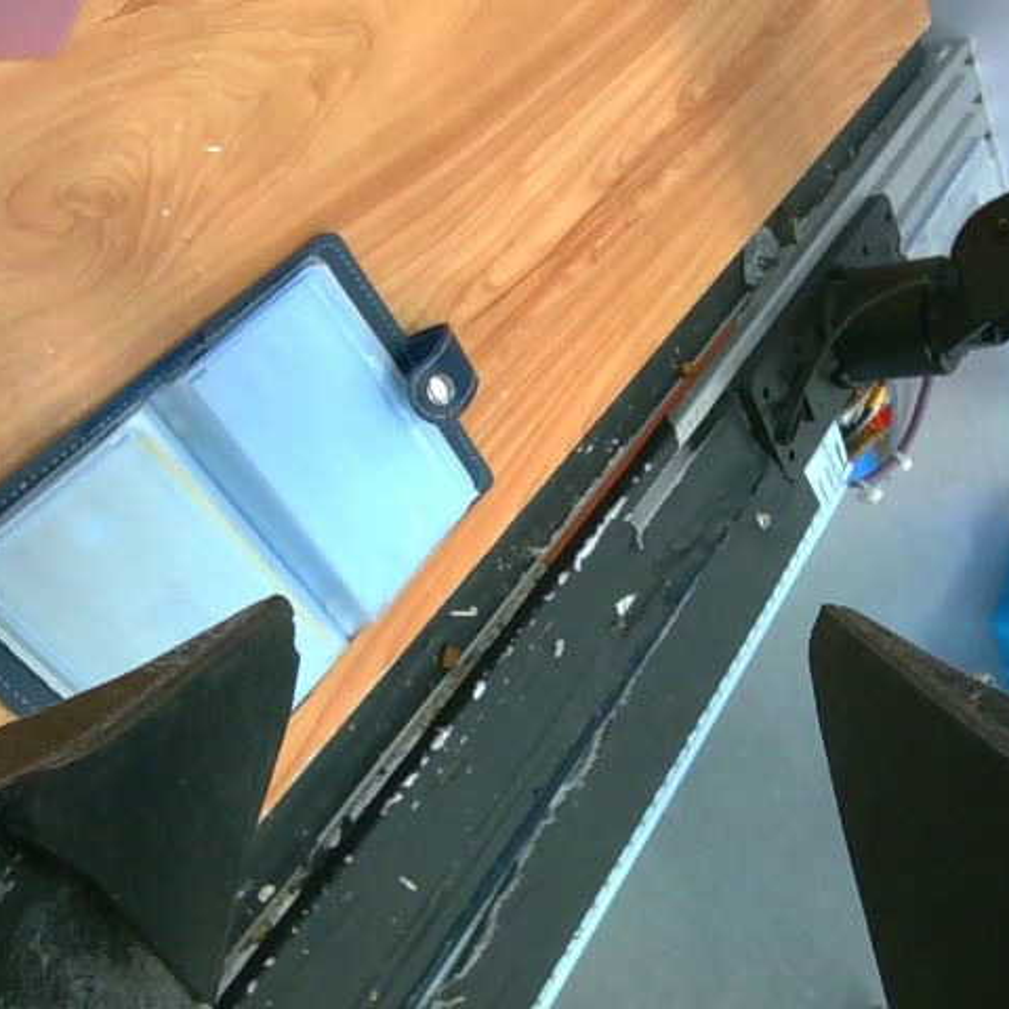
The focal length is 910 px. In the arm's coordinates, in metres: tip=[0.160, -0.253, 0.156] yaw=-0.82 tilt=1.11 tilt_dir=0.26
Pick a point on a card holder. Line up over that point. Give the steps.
Card holder: pixel (274, 474)
Where the gripper would land: (196, 579)
Gap right in the picture ≈ 0.022 m
Gap up in the picture ≈ 0.030 m
Picture right, in the arm's axes = (cos(yaw), sin(yaw)) = (cos(-0.82), sin(-0.82)) = (0.682, -0.731)
Picture up, in the arm's axes = (-sin(yaw), cos(yaw)) = (0.731, 0.682)
Move = gap right * picture right + gap up * picture up = 0.022 * (0.682, -0.731) + 0.030 * (0.731, 0.682) = (0.037, 0.004) m
Target = tip + move = (0.160, -0.253) + (0.037, 0.004) = (0.197, -0.249) m
Length of the move = sqrt(0.037^2 + 0.004^2) = 0.037 m
Already lined up (within 0.02 m)? 0.037 >= 0.02, so no
